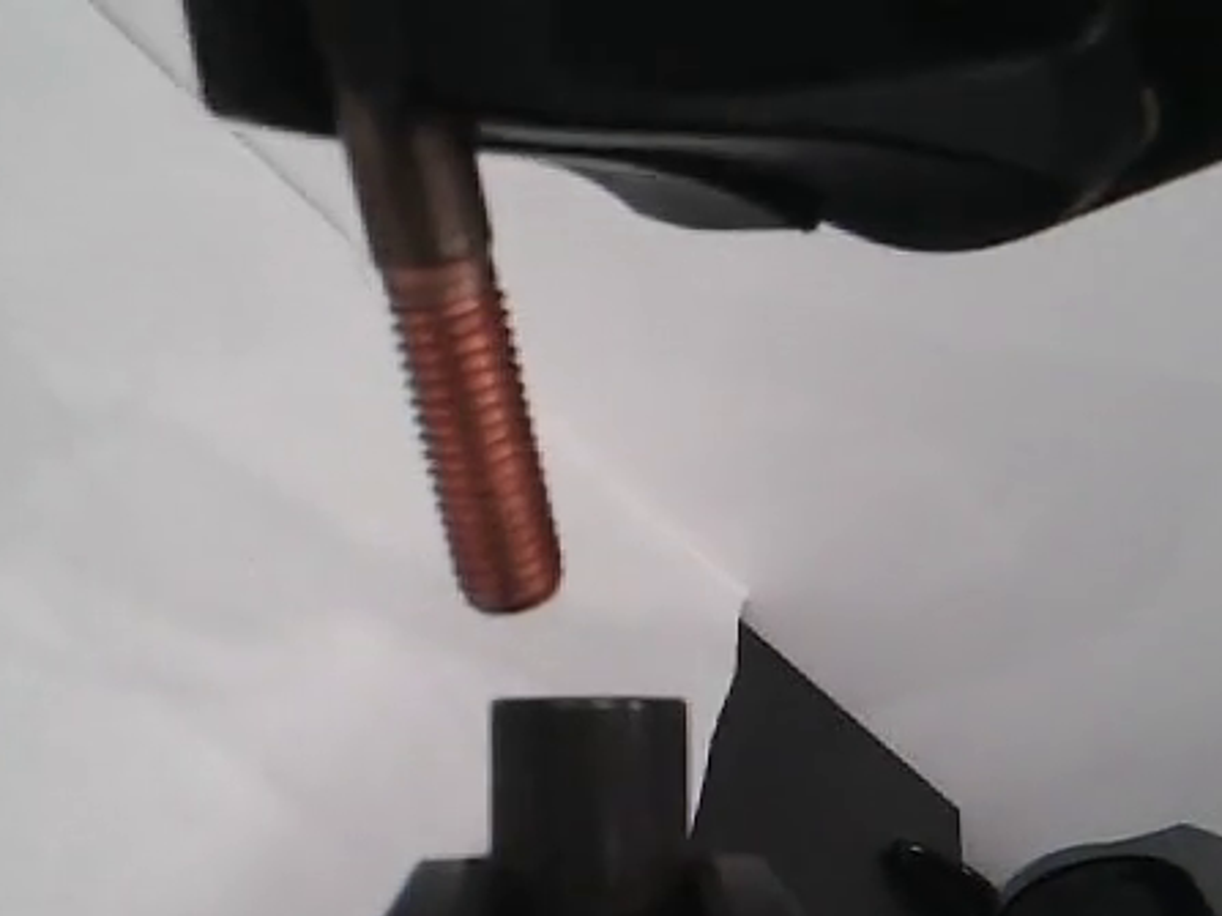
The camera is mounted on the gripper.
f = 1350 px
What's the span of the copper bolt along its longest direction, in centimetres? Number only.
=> 4.4
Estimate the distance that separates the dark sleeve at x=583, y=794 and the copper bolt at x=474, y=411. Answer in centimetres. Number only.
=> 3.4
